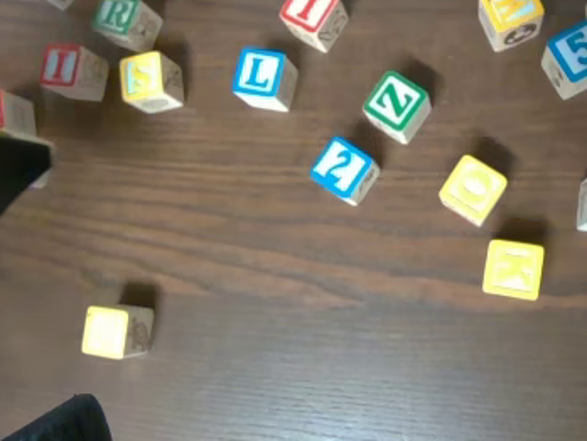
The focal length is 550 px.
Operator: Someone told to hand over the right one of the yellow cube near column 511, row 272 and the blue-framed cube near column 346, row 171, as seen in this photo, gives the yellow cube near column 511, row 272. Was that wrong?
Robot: No.
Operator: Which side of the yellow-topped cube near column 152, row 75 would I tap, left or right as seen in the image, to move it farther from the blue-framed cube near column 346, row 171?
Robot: Right.
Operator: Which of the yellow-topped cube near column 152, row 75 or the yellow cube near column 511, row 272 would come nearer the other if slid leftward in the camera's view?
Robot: The yellow cube.
